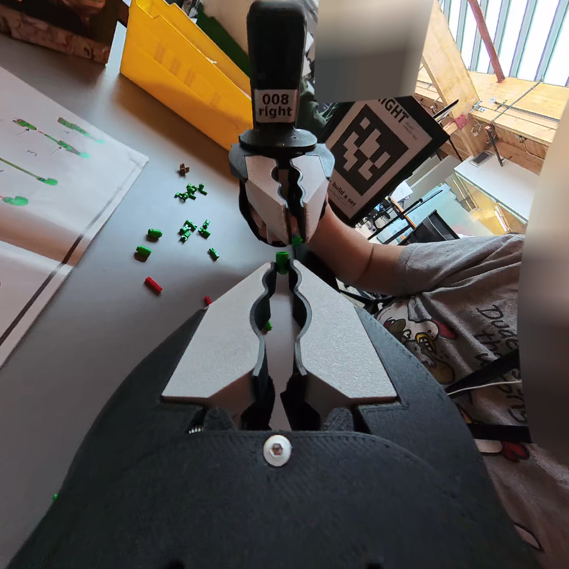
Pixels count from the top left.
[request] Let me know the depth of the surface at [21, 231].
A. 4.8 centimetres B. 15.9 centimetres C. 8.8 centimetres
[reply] B
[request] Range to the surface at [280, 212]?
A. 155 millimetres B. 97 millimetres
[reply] A
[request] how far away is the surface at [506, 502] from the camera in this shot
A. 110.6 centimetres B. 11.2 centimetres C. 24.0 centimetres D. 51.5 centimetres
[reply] C
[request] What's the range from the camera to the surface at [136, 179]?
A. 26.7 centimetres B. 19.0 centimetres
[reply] A
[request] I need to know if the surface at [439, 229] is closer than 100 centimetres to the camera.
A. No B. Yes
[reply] A
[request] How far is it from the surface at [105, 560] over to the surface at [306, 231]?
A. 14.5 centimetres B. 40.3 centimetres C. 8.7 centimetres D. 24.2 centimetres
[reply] A
